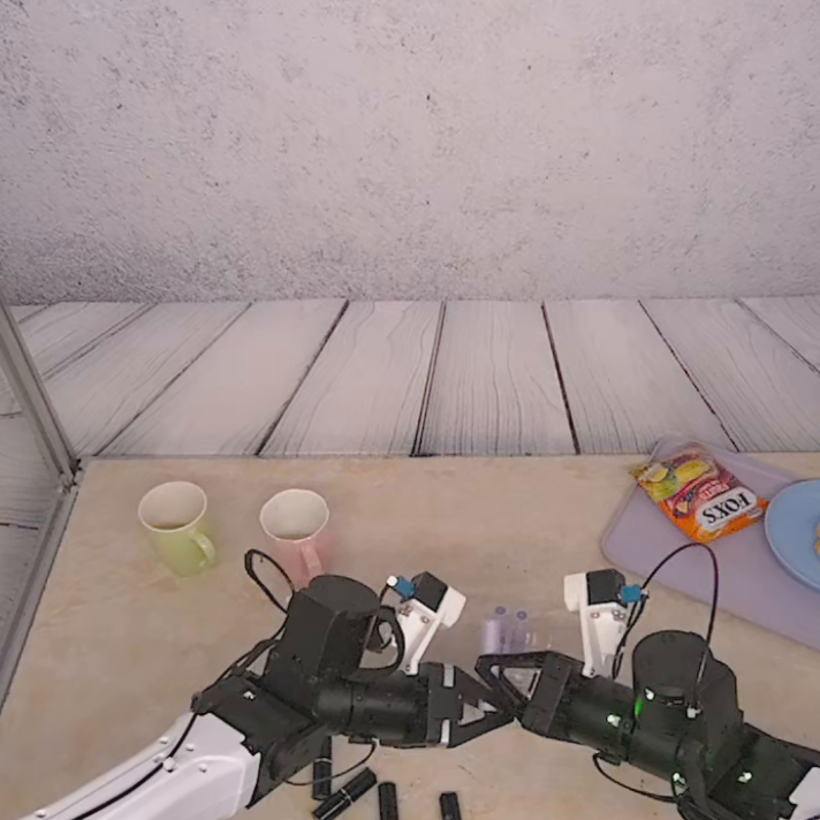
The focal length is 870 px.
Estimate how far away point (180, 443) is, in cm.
125.6
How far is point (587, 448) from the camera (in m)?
1.264
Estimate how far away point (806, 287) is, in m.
1.065
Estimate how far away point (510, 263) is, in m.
1.038
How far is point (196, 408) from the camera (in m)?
1.203
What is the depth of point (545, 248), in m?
1.023
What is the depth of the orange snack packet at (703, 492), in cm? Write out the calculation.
Edges: (667, 452), (739, 531)
True size ≈ 14.4 cm
Apparent size = √((739 − 667)² + (531 − 452)²) = 107 px
Distance = focal length × true size ÷ apparent size = 870 × 14.4 ÷ 107 = 117.1 cm
